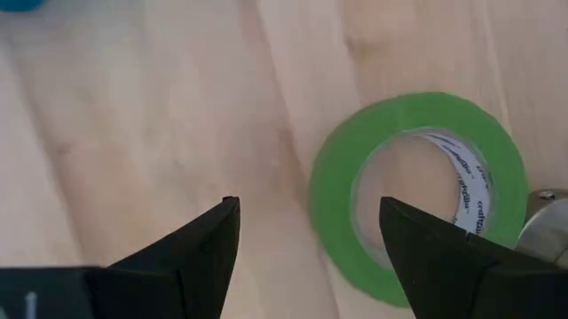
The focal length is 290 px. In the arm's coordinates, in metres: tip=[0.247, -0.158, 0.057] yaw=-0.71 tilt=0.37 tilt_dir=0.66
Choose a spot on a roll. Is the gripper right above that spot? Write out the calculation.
Roll: at (413, 190)
Spot straight below the gripper: (295, 195)
Error right in the picture ≈ 0.075 m
Error up in the picture ≈ 0.002 m
Picture right, in the arm's axes = (cos(yaw), sin(yaw)) = (cos(-0.71), sin(-0.71)) = (0.758, -0.652)
Picture up, in the arm's axes = (-sin(yaw), cos(yaw)) = (0.652, 0.758)
Move = error right × picture right + error up × picture up = 0.075 × (0.758, -0.652) + 0.002 × (0.652, 0.758) = (0.058, -0.047) m
Goal = tip + move = (0.247, -0.158) + (0.058, -0.047) = (0.305, -0.205) m
Length of the move = √(0.058² + (-0.047)²) = 0.075 m
Lined up (within 0.02 m)? 0.075 ≥ 0.02, so no
